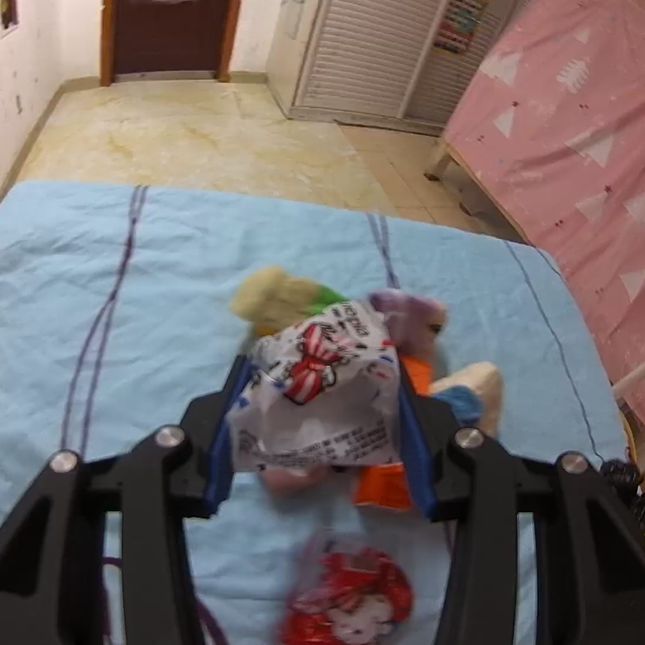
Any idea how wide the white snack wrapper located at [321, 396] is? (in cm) The white snack wrapper located at [321, 396]: about 4.2 centimeters.
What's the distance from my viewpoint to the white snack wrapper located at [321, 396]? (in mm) Depth: 90 millimeters.
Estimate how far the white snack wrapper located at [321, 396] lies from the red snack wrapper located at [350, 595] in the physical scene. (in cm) They're about 10.4 centimeters apart.
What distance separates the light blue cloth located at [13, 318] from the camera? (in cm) I'd say 17.2 centimeters.
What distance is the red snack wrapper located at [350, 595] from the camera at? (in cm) About 11.0 centimeters from the camera.
